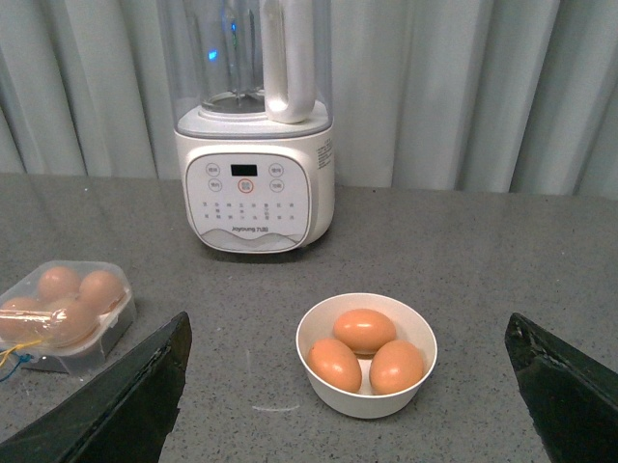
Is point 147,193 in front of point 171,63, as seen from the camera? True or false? false
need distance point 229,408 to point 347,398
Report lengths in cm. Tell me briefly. Looks like 10.3 cm.
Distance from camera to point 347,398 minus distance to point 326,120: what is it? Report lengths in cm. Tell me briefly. That's about -16.7 cm.
